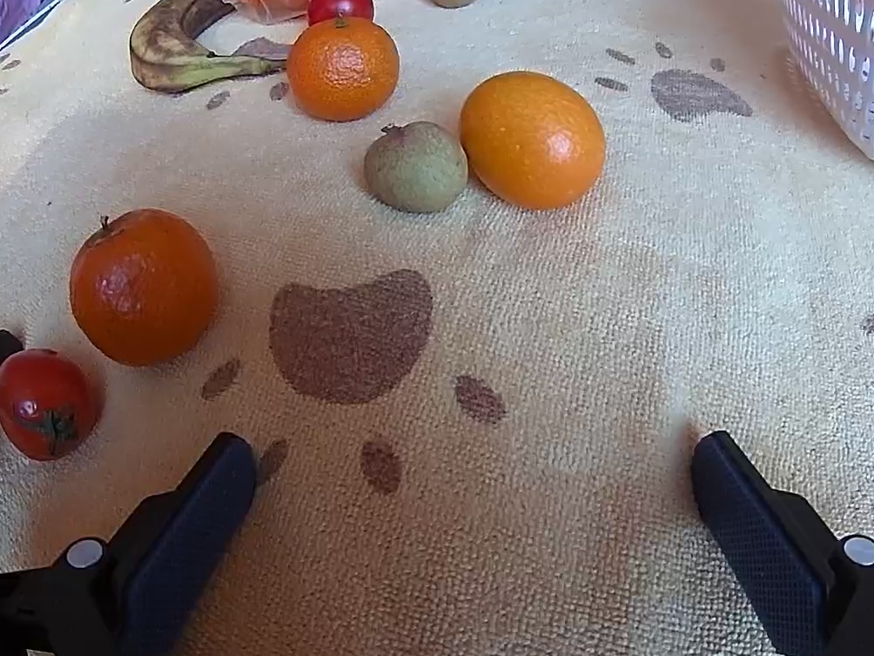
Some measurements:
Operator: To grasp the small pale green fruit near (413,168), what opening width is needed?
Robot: 2.9 cm
